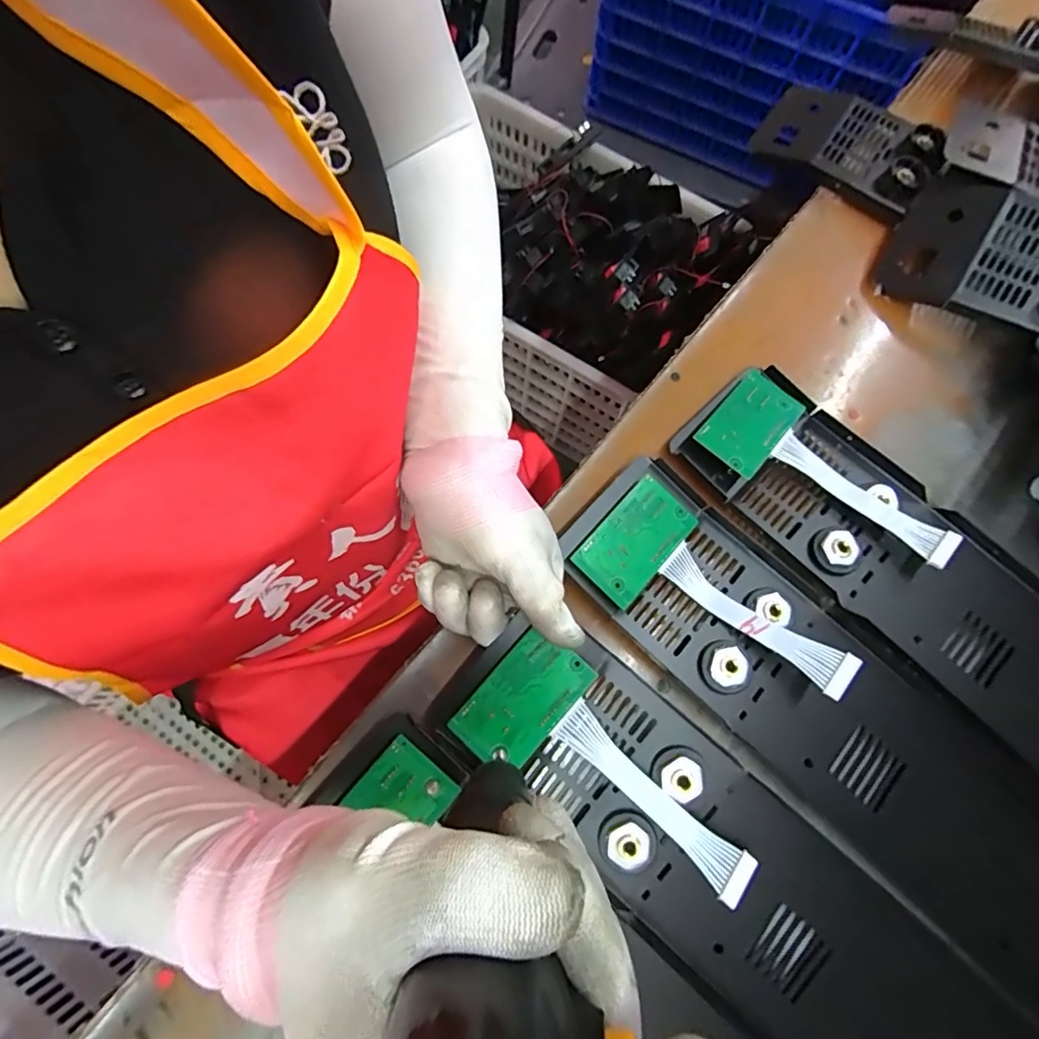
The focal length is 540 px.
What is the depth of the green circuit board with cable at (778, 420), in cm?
34.6
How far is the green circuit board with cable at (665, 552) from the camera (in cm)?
31.4
